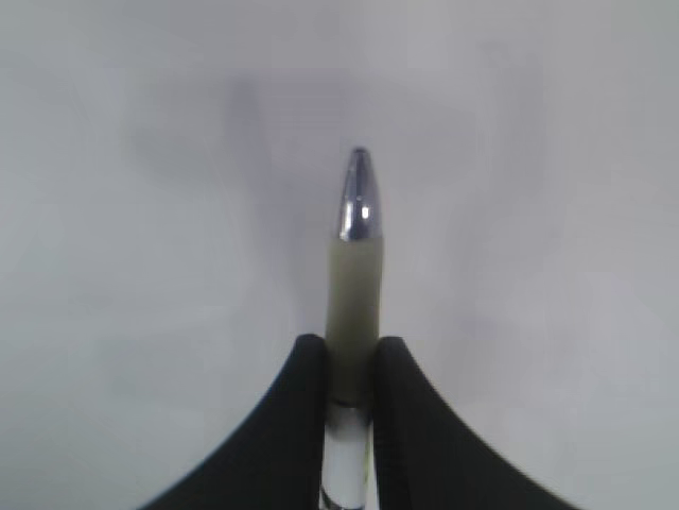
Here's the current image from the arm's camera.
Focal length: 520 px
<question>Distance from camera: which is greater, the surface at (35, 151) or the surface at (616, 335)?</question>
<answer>the surface at (616, 335)</answer>
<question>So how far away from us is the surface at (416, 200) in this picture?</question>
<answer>~141 mm</answer>
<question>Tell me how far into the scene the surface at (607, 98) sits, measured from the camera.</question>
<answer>~130 mm</answer>
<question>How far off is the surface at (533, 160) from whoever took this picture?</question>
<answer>~137 mm</answer>
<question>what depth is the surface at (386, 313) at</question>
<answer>~157 mm</answer>
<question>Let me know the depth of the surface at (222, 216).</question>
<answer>~140 mm</answer>
